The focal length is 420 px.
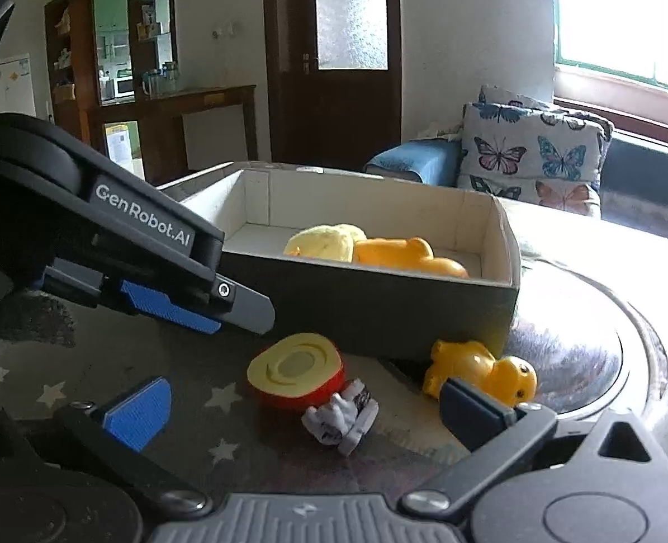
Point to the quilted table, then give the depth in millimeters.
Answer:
(81, 390), 242 millimeters

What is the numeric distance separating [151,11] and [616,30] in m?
3.45

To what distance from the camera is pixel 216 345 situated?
294 millimetres

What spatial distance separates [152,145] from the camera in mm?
2893

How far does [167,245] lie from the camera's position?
0.11 meters

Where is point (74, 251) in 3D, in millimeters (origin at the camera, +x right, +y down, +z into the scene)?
(-76, -6, 105)

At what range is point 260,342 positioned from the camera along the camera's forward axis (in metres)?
0.30

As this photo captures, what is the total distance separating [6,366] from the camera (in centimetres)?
25.4

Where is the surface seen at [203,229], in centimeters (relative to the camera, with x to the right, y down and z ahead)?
(-4.0, -1.3, 12.3)

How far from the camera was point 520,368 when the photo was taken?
0.23 m

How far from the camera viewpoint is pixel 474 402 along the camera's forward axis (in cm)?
10.5

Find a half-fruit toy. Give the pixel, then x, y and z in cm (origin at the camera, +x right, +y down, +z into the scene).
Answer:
(297, 373), at (-2.0, 5.6, 22.1)

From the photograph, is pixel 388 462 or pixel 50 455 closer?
pixel 50 455

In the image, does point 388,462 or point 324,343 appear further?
point 324,343

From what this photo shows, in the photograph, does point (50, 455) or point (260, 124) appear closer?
point (50, 455)

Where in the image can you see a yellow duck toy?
[484, 368]

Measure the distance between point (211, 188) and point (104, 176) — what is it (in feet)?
1.02

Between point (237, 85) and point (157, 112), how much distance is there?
701 millimetres

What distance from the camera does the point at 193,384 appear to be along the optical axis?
258mm

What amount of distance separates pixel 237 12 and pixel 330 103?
86.5 centimetres
